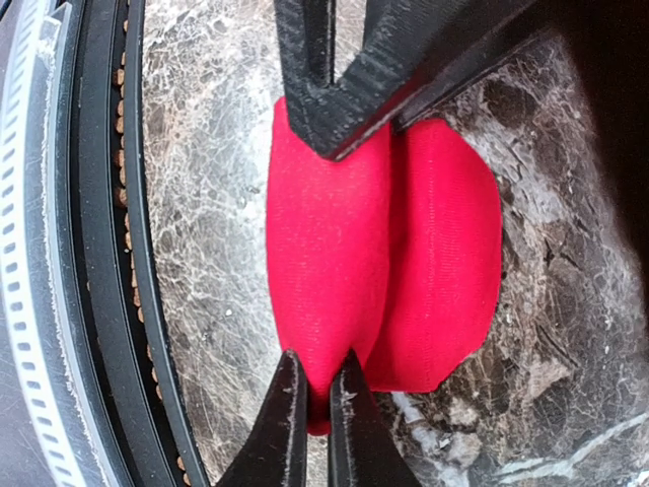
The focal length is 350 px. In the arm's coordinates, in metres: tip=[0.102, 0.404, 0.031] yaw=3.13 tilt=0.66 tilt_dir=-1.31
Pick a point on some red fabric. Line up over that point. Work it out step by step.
Red fabric: pixel (383, 235)
Where the gripper would land: (334, 345)
Gap right in the picture ≈ 0.015 m
Gap up in the picture ≈ 0.032 m
Picture right, in the arm's axes = (cos(yaw), sin(yaw)) = (cos(3.13), sin(3.13)) = (-1.000, 0.012)
Picture up, in the arm's axes = (-sin(yaw), cos(yaw)) = (-0.012, -1.000)
Move = gap right * picture right + gap up * picture up = 0.015 * (-1.000, 0.012) + 0.032 * (-0.012, -1.000) = (-0.015, -0.032) m
New position = tip + move = (0.102, 0.404) + (-0.015, -0.032) = (0.087, 0.372) m
Length of the move = sqrt((-0.015)^2 + (-0.032)^2) = 0.035 m
Lined up already (within 0.02 m)? 0.035 >= 0.02, so no
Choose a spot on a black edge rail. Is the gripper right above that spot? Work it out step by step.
Black edge rail: pixel (136, 180)
Where the gripper would land: (334, 345)
Gap right in the picture ≈ -0.077 m
Gap up in the picture ≈ 0.055 m
Picture right, in the arm's axes = (cos(yaw), sin(yaw)) = (cos(3.13), sin(3.13)) = (-1.000, 0.012)
Picture up, in the arm's axes = (-sin(yaw), cos(yaw)) = (-0.012, -1.000)
Move = gap right * picture right + gap up * picture up = -0.077 * (-1.000, 0.012) + 0.055 * (-0.012, -1.000) = (0.076, -0.056) m
New position = tip + move = (0.102, 0.404) + (0.076, -0.056) = (0.178, 0.348) m
Length of the move = sqrt(0.076^2 + (-0.056)^2) = 0.094 m
Lined up (within 0.02 m)? 0.094 >= 0.02, so no
